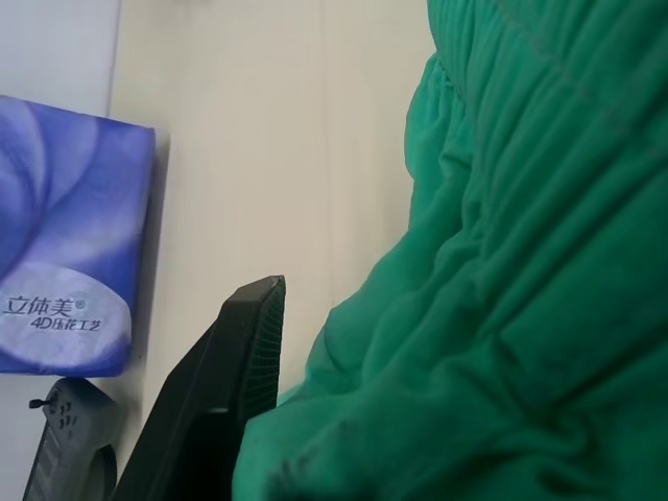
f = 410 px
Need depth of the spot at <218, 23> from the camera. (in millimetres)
404 millimetres
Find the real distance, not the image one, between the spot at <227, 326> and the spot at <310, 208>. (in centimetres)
21.6 centimetres
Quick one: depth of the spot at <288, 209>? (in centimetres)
29.9 centimetres
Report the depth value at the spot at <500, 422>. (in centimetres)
7.2 centimetres
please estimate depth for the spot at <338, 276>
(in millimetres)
262 millimetres
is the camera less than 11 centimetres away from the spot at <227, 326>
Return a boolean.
true
